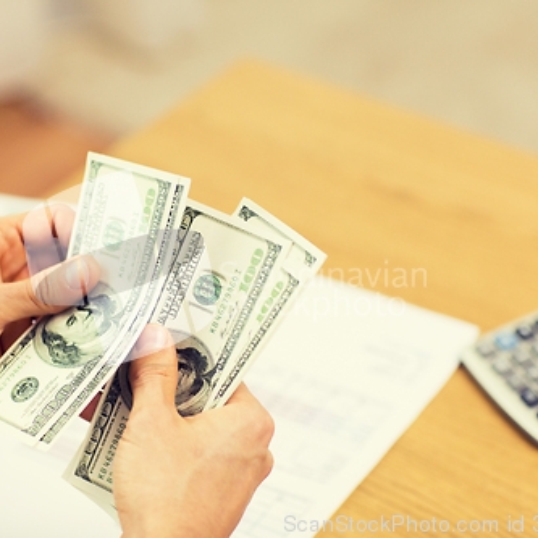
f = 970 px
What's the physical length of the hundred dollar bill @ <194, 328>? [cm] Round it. 17 centimetres
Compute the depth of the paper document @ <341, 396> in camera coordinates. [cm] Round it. 60 centimetres
